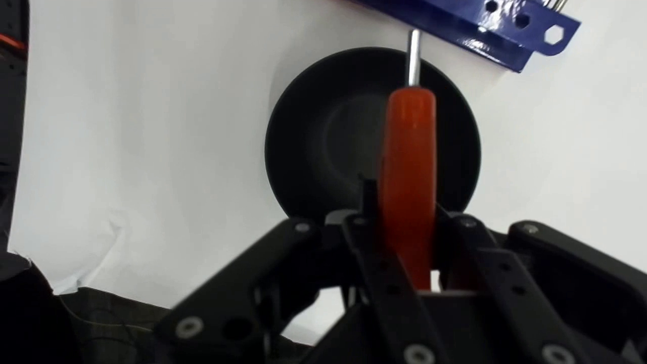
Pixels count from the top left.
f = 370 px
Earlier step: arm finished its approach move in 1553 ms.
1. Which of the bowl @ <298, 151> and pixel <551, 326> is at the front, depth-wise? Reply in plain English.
Pixel <551, 326>, it seems.
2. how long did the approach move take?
1553 ms
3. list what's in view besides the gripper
black bowl, red-handled tool, blue metal piece with holes
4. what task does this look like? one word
pick-and-place
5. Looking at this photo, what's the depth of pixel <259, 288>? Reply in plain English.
Depth: 9.5 centimetres.
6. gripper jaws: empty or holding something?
holding something
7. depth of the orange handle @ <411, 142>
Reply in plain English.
Somewhere near 13.0 centimetres.
